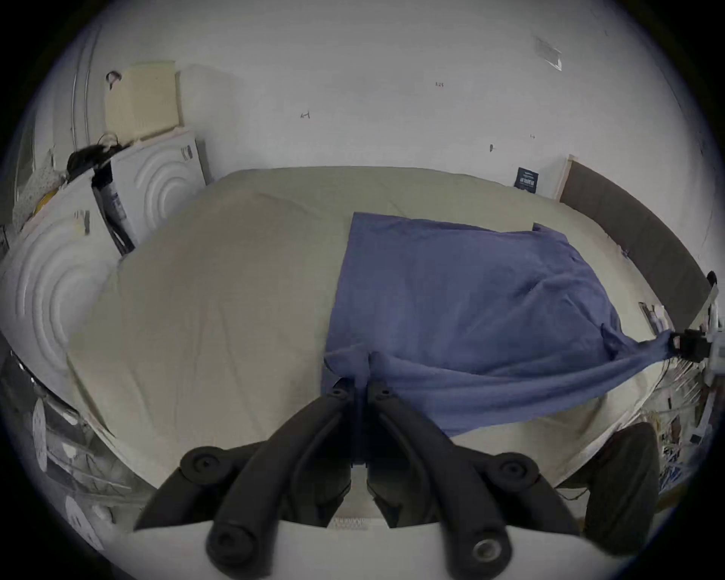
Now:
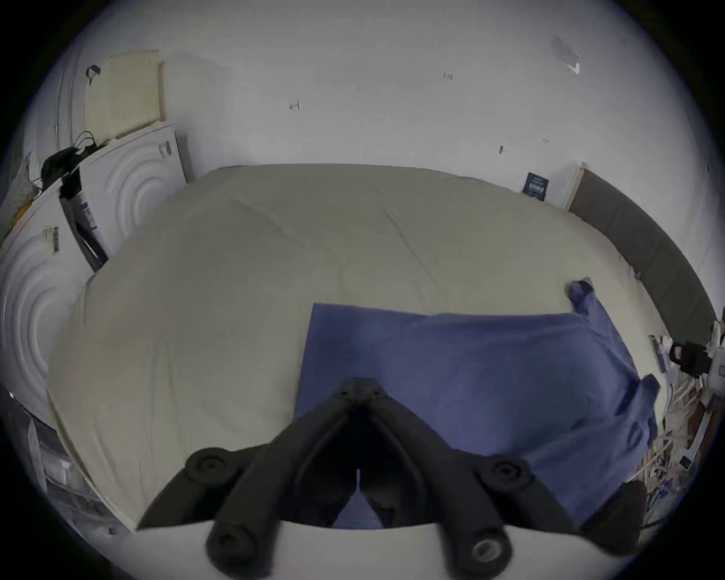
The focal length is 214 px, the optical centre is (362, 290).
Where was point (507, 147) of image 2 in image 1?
[496, 144]
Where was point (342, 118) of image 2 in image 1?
[347, 126]
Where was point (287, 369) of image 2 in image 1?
[320, 291]
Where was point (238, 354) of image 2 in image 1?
[281, 285]
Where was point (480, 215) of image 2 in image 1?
[468, 201]
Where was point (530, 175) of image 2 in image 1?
[521, 169]
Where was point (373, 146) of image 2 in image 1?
[375, 149]
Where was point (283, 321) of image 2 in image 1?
[315, 264]
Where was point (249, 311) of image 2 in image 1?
[288, 260]
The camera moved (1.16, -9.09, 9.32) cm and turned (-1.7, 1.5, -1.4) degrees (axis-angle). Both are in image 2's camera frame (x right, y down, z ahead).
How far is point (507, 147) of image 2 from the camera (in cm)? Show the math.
Same point in image 1: (496, 144)
Lens distortion: too large to triangulate
Depth ≈ 73.2 cm
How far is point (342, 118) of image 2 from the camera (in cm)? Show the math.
Same point in image 1: (347, 126)
Lens distortion: too large to triangulate
Depth ≈ 71.1 cm
